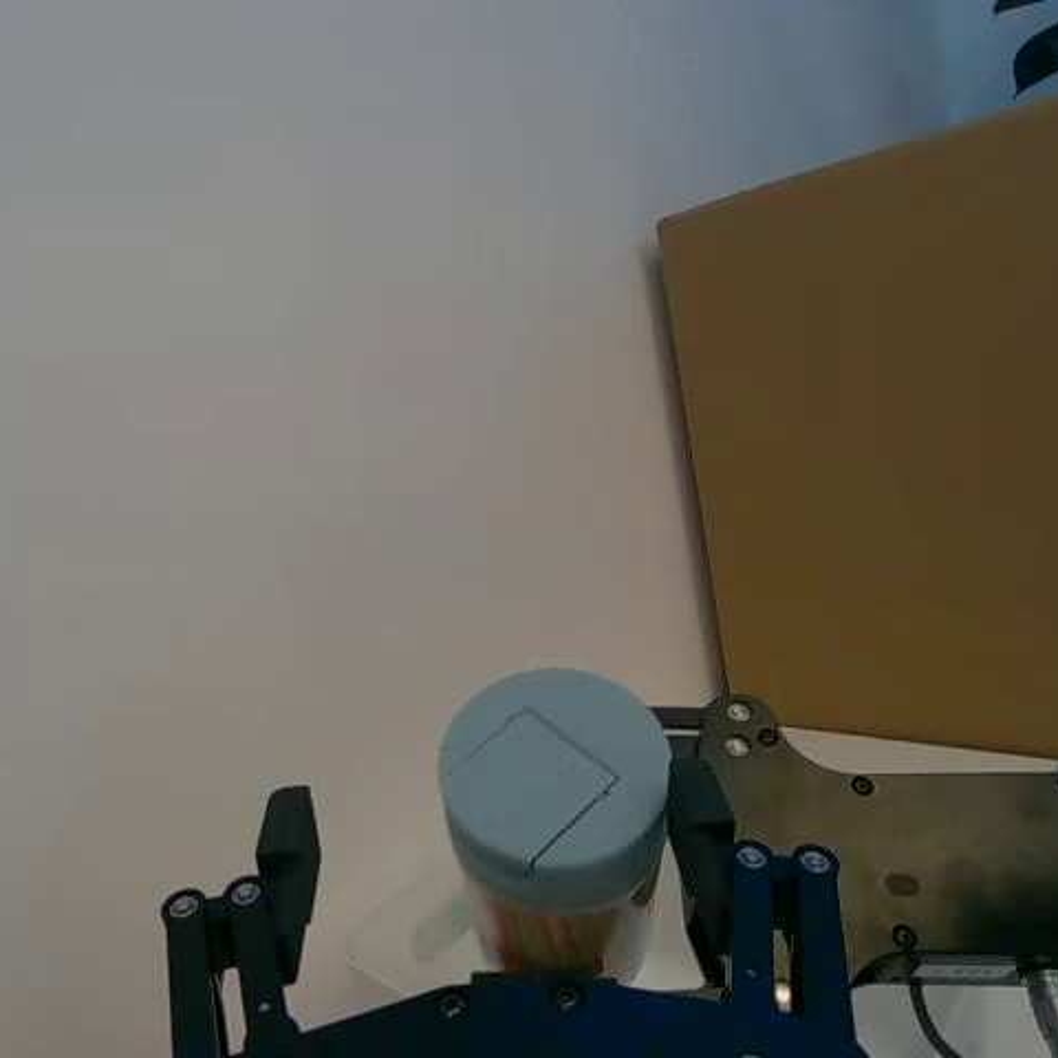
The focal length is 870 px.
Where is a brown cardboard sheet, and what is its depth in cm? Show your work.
Position in the image: (915, 325)
Endpoints: (908, 144), (908, 737)
Apparent span = 737 - 144 = 593 px
Real span ≈ 51.5 cm
Depth = focal length * real span / apparent span = 870 * 51.5 / 593 = 75.6 cm
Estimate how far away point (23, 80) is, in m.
0.434
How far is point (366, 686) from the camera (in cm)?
58.1
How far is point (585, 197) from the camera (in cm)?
77.1
